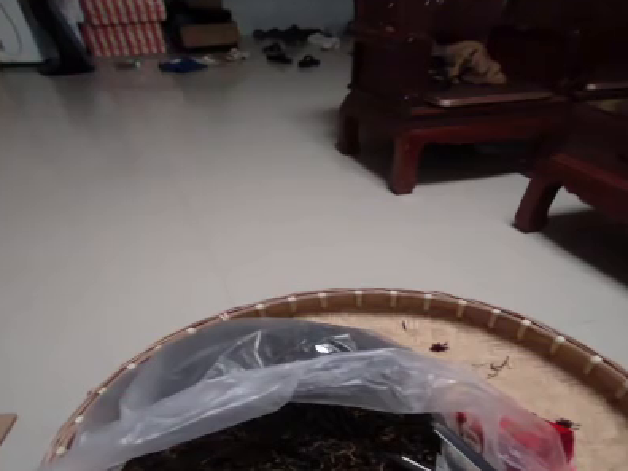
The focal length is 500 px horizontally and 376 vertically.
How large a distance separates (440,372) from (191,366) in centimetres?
25.1

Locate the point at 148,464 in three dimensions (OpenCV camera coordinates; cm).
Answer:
(-15.5, 27.5, 40.1)

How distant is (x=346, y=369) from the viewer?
0.450m

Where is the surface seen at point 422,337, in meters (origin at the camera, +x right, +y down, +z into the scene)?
(0.160, 0.198, 0.705)

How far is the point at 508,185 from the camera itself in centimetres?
219.9

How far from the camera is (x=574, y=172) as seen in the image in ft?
5.432

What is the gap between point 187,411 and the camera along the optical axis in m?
0.371

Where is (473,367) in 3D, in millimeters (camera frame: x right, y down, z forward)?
(222, 239, 647)

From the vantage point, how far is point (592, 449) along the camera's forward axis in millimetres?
512

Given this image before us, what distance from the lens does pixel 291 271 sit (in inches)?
64.64

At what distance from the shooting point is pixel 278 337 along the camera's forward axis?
52.4 centimetres

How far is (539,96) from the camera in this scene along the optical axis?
6.999 feet

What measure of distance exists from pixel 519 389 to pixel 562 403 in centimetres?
5.6

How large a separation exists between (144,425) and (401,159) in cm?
185.5

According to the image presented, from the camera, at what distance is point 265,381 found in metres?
0.408
